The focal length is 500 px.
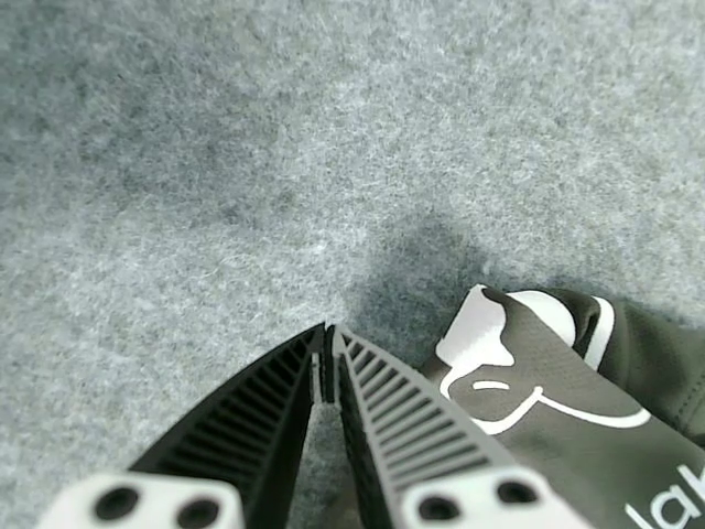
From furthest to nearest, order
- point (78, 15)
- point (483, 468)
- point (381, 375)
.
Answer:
point (78, 15) → point (381, 375) → point (483, 468)

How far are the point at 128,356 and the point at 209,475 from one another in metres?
0.09

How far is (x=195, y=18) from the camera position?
5.84 inches

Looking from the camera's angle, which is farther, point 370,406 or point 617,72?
point 617,72

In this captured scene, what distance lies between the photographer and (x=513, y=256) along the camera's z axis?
164 mm

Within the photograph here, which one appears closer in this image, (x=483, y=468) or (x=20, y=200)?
(x=483, y=468)

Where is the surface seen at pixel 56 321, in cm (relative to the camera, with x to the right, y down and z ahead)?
(-9.0, 2.0, 15.8)

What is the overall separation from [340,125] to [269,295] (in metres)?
0.06

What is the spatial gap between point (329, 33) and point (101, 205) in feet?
0.28

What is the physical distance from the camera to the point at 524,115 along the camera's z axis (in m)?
0.16

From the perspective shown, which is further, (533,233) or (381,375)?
(533,233)

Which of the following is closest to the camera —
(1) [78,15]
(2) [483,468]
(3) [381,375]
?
(2) [483,468]

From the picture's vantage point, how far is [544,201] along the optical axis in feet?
0.53

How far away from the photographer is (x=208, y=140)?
0.15 m

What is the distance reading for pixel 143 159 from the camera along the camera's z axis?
0.15 m

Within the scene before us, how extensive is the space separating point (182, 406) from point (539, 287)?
0.12 m

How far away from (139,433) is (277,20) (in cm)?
13.7

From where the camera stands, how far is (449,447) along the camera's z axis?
8.5 cm

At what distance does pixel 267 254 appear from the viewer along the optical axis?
159mm

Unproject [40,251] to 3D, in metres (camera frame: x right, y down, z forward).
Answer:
(-0.093, -0.002, 0.154)

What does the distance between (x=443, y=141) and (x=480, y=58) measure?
27mm

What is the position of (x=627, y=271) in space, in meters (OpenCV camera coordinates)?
(0.094, 0.004, 0.167)

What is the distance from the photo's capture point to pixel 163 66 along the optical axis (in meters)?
0.15
